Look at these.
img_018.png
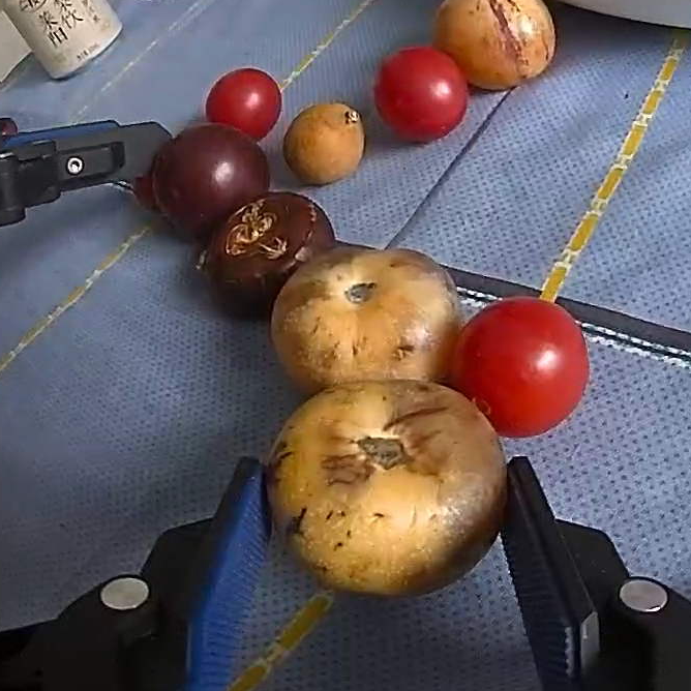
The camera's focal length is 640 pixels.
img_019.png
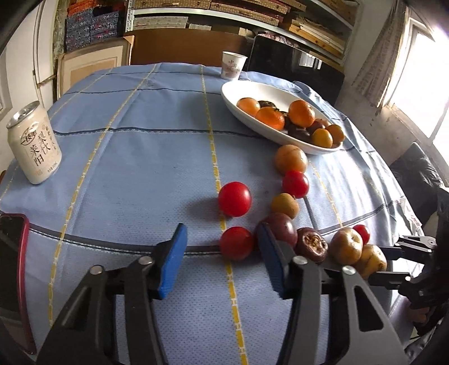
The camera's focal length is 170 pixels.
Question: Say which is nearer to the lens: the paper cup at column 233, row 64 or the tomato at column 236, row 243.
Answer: the tomato

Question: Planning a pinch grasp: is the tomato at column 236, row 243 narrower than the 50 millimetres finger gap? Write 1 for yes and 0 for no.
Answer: 1

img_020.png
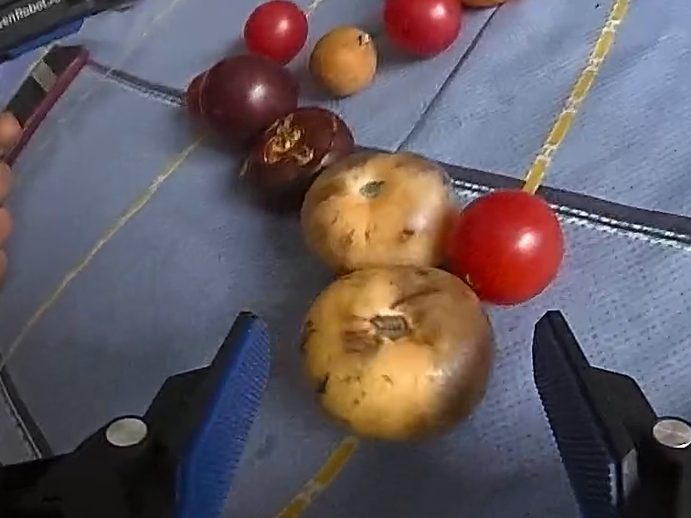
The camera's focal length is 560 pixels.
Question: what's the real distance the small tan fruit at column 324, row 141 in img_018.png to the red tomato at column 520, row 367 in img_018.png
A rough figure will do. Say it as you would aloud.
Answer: one hundred thirteen millimetres

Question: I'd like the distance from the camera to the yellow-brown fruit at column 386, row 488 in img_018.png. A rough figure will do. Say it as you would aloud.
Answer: one hundred three millimetres

